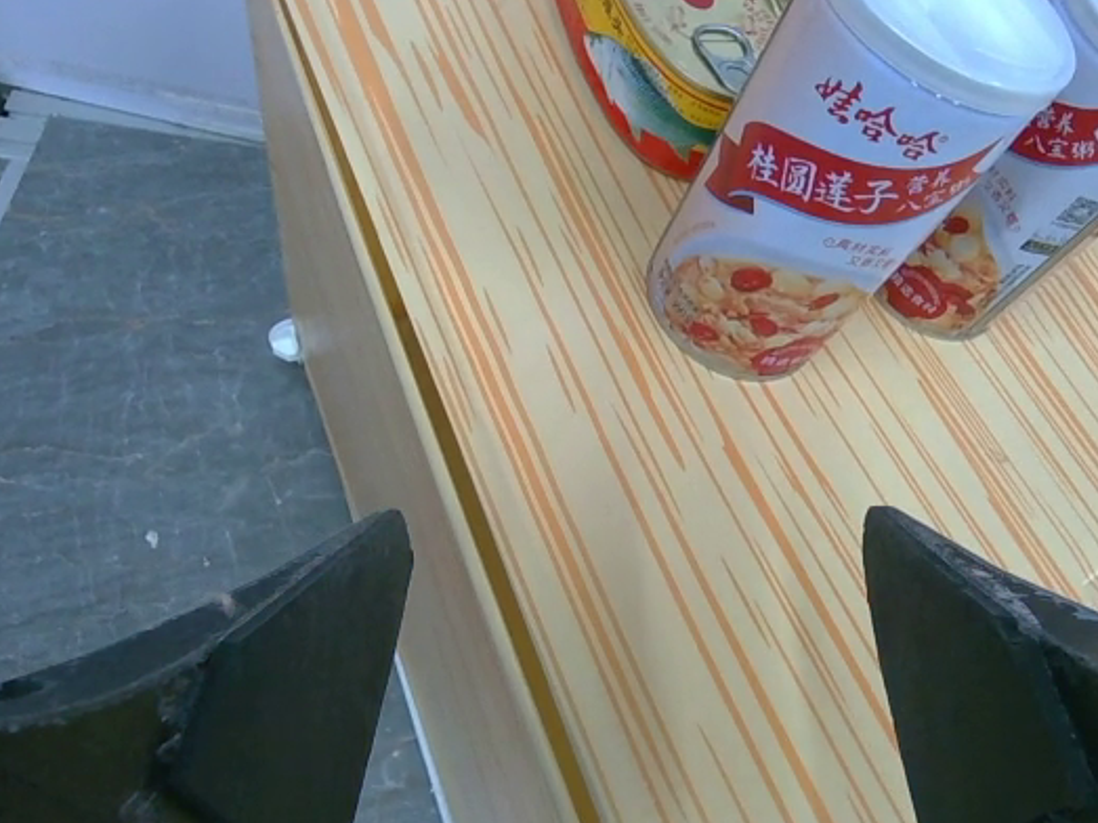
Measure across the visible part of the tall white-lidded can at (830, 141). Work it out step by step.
True size ≈ 6.0 cm
Edges: (753, 70), (928, 231)
Size in the image = √((928 − 753)² + (231 − 70)²) = 238 px
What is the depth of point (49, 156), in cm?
59.3
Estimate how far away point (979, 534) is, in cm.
26.0
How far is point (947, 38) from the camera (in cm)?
16.8
